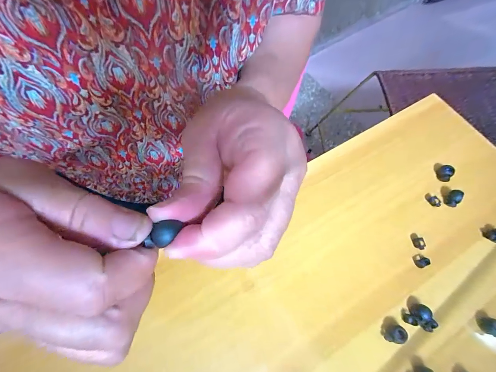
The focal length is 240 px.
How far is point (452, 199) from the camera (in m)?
0.276
